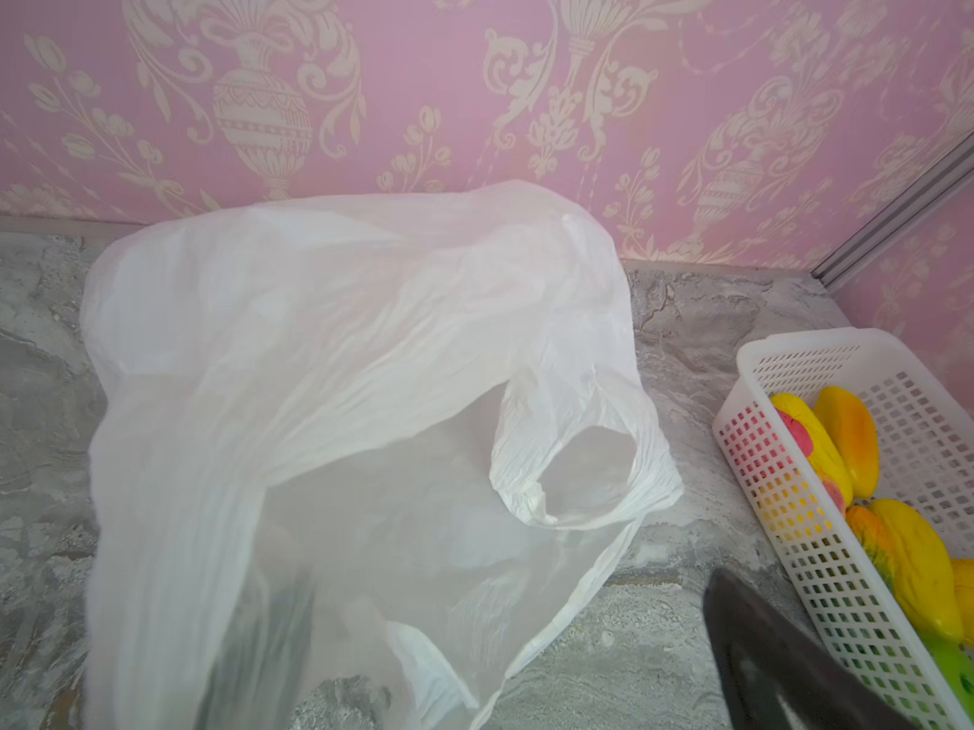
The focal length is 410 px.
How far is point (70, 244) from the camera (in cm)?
38.7
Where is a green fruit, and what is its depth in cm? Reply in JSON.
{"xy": [958, 667], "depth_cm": 32.0}
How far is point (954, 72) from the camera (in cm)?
47.6
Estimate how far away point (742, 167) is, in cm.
52.9
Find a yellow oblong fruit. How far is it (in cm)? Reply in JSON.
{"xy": [926, 589], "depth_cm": 36.7}
